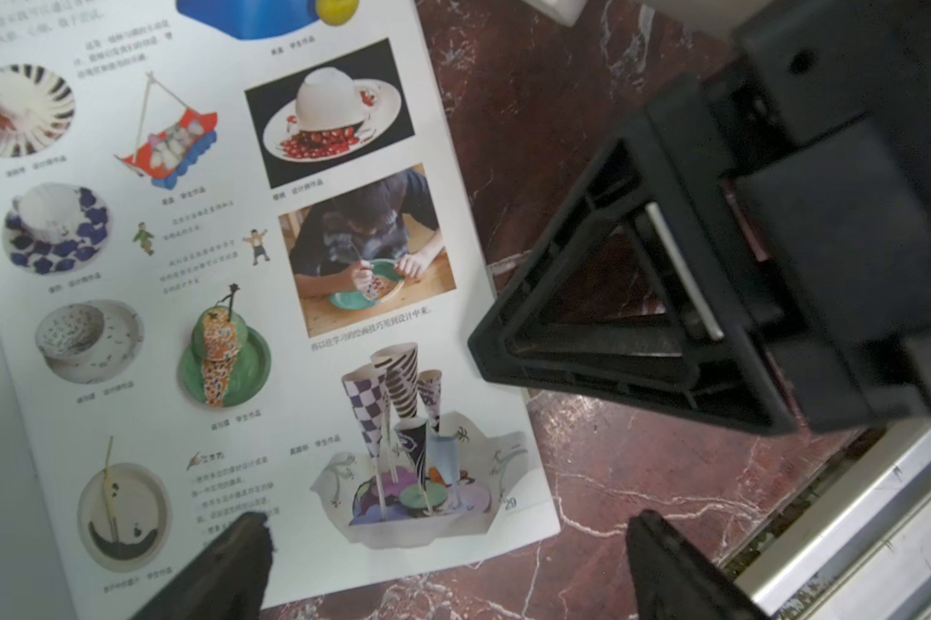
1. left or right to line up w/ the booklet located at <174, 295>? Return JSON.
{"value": "left"}
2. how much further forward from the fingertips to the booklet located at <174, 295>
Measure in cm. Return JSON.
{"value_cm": 7.5}
